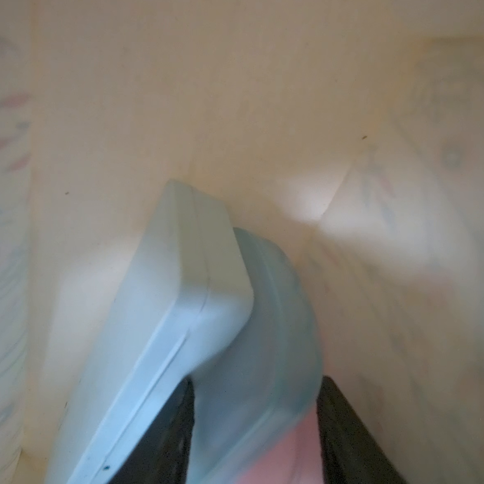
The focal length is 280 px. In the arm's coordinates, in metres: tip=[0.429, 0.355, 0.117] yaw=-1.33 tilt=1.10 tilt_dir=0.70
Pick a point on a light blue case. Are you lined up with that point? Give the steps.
Light blue case: pixel (167, 331)
Spot straight below the gripper: (258, 393)
Gap right in the picture ≈ -0.006 m
Gap up in the picture ≈ 0.015 m
Picture right, in the arm's axes = (cos(yaw), sin(yaw)) = (cos(-1.33), sin(-1.33)) = (0.238, -0.971)
Picture up, in the arm's axes = (-sin(yaw), cos(yaw)) = (0.971, 0.238)
Move = gap right * picture right + gap up * picture up = -0.006 * (0.238, -0.971) + 0.015 * (0.971, 0.238) = (0.013, 0.009) m
Target = tip + move = (0.429, 0.355) + (0.013, 0.009) = (0.442, 0.364) m
Length of the move = sqrt(0.013^2 + 0.009^2) = 0.016 m
Lined up (within 0.02 m)? 0.016 < 0.02, so yes
